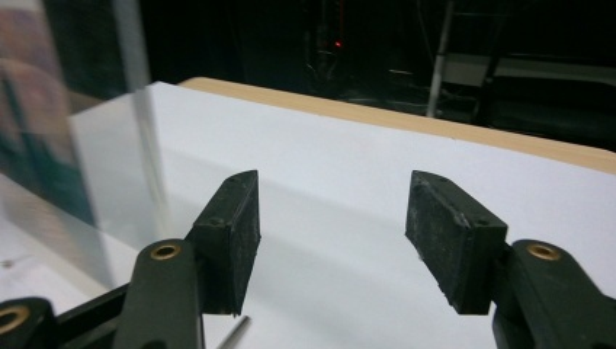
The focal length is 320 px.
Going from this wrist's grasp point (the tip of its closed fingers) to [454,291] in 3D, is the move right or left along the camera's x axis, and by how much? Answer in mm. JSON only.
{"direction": "right", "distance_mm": 26}

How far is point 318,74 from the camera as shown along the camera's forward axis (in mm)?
2027

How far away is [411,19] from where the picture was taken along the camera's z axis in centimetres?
179.2

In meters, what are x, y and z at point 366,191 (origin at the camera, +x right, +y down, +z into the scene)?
(0.065, 0.019, 0.347)

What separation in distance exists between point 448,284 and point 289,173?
1.021 feet

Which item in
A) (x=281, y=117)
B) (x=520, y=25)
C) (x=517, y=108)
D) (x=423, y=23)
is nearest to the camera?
(x=281, y=117)

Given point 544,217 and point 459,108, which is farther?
point 459,108

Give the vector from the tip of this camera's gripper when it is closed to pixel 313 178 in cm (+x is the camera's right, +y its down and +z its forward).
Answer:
(-0.2, -0.2, 26.0)

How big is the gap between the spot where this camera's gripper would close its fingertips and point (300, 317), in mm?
159

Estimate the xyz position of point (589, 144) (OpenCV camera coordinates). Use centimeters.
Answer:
(77.3, -8.0, 86.0)

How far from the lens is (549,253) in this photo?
66mm

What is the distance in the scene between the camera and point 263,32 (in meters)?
1.57

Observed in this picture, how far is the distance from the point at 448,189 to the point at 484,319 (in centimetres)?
19.3

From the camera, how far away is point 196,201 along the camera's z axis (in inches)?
13.83

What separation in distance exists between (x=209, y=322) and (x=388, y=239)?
6.51 inches

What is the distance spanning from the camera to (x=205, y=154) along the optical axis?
16.94 inches

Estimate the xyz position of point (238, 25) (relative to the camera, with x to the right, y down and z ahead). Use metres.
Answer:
(-0.333, -0.723, 1.533)

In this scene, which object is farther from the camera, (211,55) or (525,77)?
(211,55)

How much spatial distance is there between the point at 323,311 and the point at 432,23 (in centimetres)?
193.4

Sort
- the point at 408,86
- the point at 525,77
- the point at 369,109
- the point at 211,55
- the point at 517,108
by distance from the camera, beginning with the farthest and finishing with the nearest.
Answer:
the point at 408,86 → the point at 211,55 → the point at 525,77 → the point at 517,108 → the point at 369,109

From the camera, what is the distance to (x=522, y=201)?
0.32 meters

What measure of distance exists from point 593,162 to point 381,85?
1782 millimetres

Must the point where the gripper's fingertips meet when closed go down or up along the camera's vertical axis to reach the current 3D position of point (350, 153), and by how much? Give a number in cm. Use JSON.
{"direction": "up", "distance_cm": 3.3}

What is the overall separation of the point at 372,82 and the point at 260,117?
5.683 feet

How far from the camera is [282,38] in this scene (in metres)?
1.59

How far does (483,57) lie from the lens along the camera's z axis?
4.850ft
